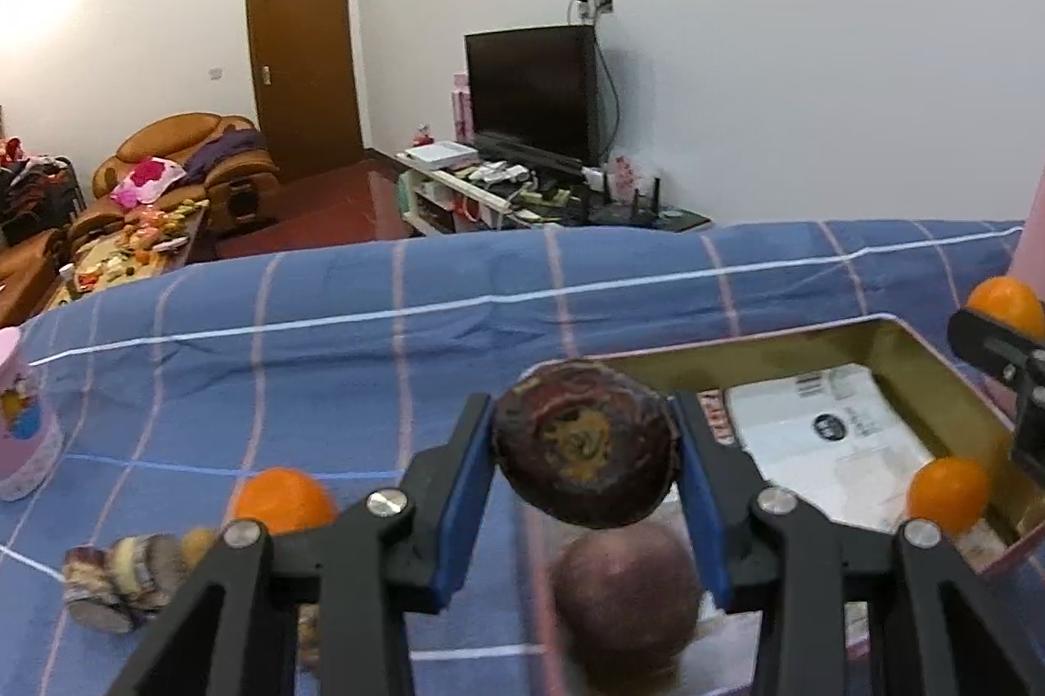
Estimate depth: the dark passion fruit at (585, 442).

About 9.9 cm

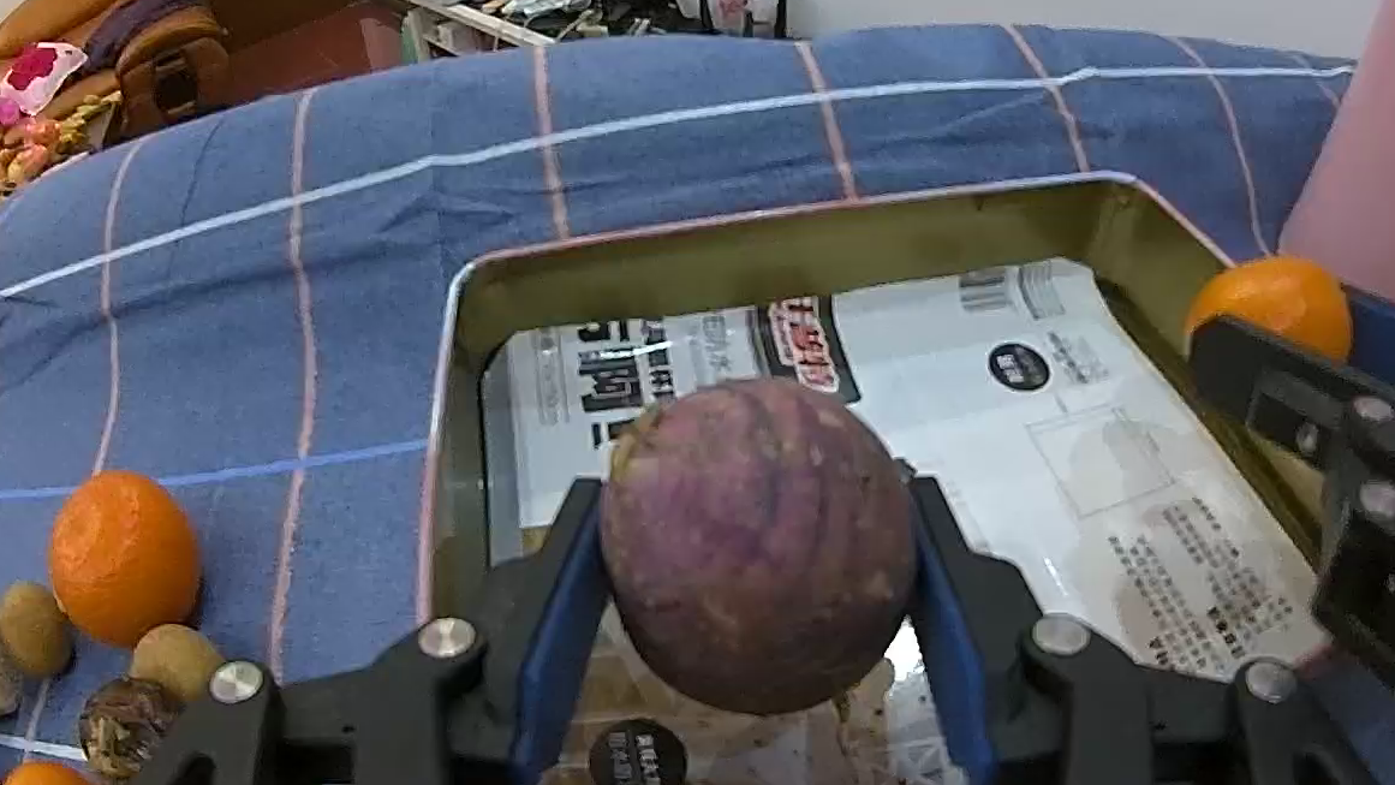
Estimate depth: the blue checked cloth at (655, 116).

About 22.7 cm

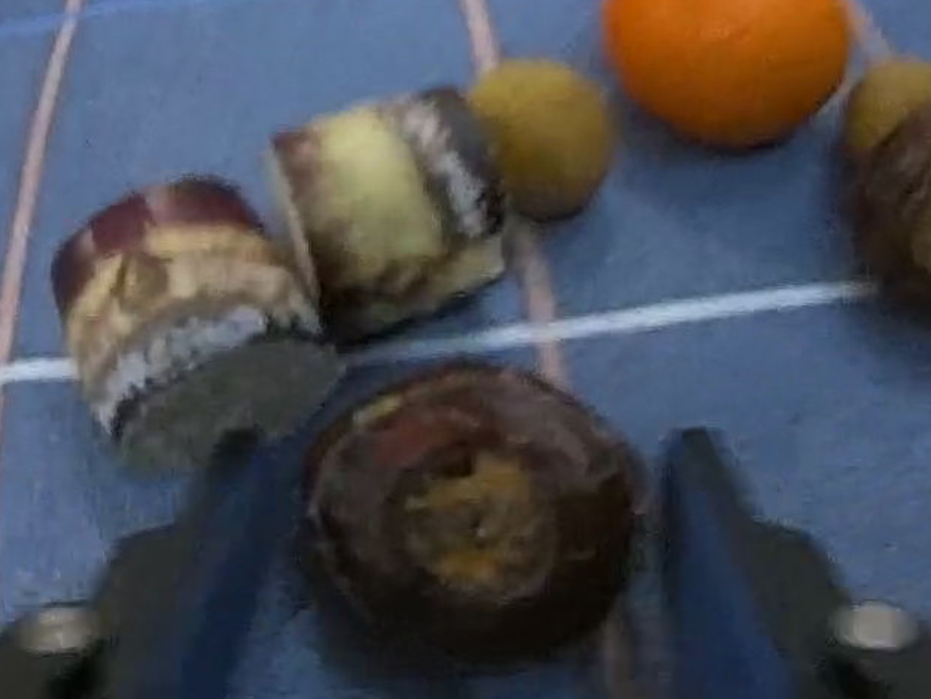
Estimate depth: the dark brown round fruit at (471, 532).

About 10.1 cm

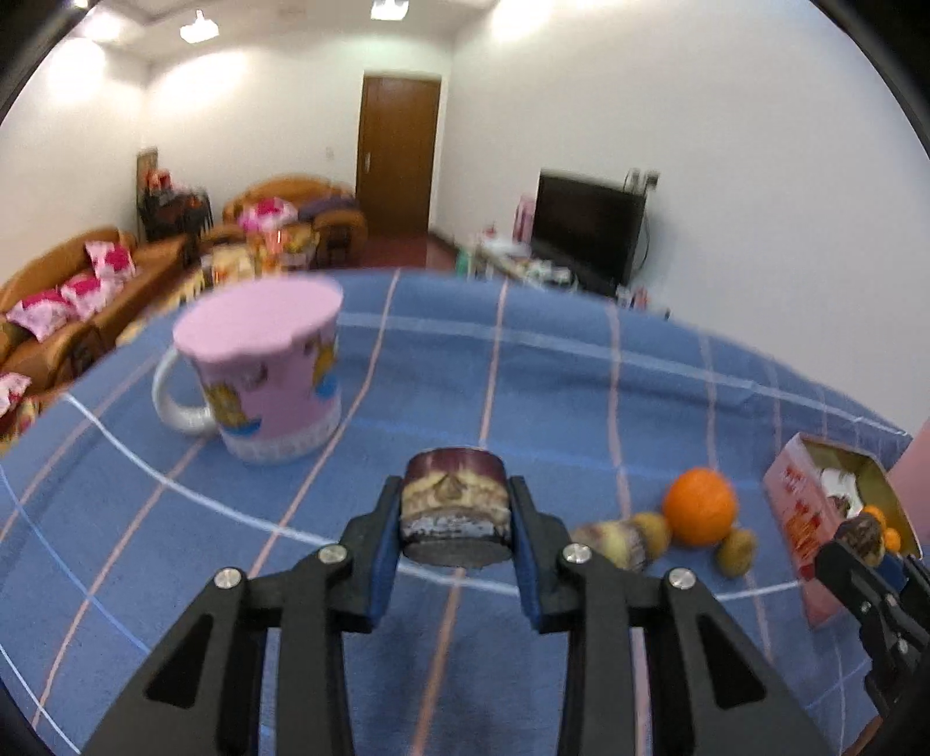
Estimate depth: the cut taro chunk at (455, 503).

About 9.3 cm

